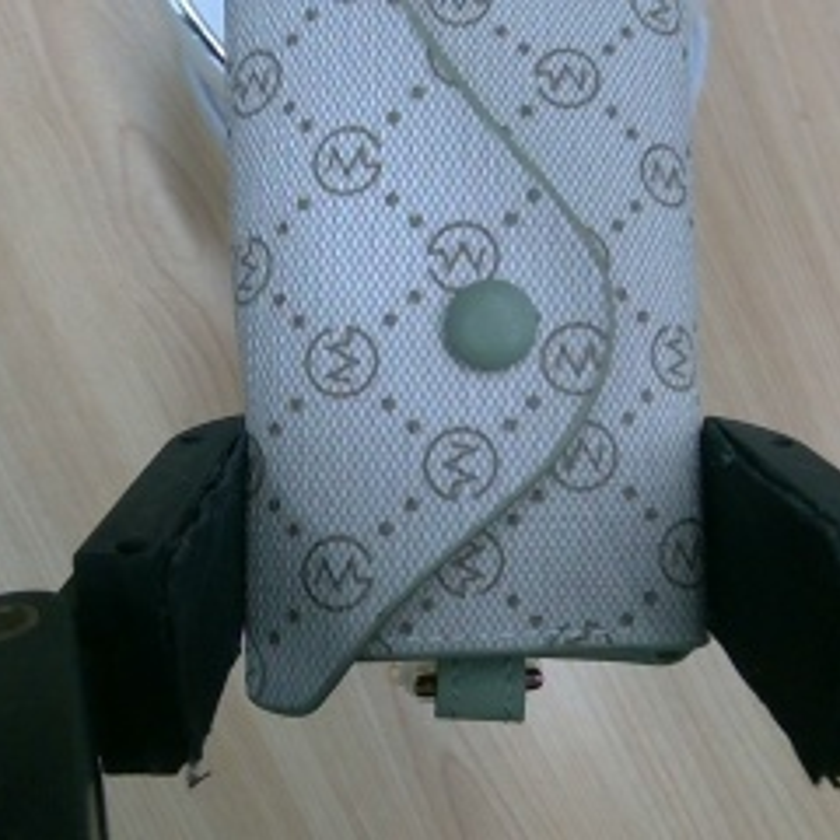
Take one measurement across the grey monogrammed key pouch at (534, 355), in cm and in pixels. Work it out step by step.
Real size: about 5.1 cm
Opposite edges: (245, 357), (693, 354)
Size in the image = sqrt((693 - 245)^2 + (357 - 354)^2) = 448 px
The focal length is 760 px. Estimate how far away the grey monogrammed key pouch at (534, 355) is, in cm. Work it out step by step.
Depth = focal length * real size / size in the image = 760 * 5.1 / 448 = 8.7 cm
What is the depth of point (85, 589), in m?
0.065
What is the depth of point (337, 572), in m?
0.083
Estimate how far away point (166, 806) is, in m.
0.220
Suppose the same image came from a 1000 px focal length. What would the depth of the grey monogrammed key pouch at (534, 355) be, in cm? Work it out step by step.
Depth = focal length * real size / size in the image = 1000 * 5.1 / 448 = 11.4 cm
